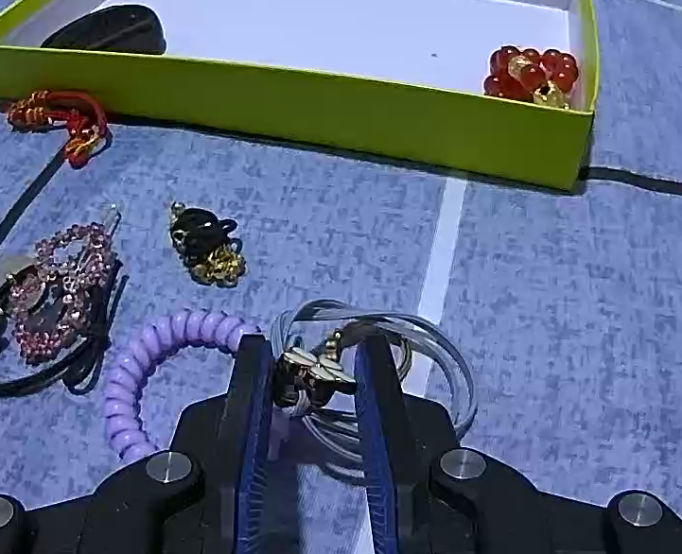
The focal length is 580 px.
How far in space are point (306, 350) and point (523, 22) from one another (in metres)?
0.212

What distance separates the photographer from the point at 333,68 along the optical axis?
24.0 centimetres

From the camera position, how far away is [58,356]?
15.8 cm

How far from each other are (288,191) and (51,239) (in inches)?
3.23

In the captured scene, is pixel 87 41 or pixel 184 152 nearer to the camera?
pixel 184 152

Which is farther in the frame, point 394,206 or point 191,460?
point 394,206

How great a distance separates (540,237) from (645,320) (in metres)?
0.043

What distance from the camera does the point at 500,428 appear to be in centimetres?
14.1

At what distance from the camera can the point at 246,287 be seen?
0.564 ft

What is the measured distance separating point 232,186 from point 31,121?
0.108 meters

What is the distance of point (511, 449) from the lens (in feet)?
0.449

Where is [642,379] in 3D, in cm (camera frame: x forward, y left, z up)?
(14.4, -8.3, -3.0)

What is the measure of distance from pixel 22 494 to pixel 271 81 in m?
0.152

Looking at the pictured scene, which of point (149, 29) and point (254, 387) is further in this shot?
point (149, 29)

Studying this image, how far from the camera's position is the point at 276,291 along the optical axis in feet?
0.561

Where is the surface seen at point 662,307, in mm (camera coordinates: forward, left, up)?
(158, -98, -12)

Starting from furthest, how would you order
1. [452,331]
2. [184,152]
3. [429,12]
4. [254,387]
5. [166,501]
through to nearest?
1. [429,12]
2. [184,152]
3. [452,331]
4. [254,387]
5. [166,501]

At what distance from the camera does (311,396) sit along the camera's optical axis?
0.133 m

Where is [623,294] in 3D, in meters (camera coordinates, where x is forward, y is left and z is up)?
(0.162, -0.085, -0.007)

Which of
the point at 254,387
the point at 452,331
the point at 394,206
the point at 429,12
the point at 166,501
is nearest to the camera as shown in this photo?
the point at 166,501

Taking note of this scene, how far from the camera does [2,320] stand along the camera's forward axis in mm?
159

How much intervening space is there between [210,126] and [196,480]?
16.5 centimetres

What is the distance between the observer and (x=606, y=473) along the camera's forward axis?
0.426 ft
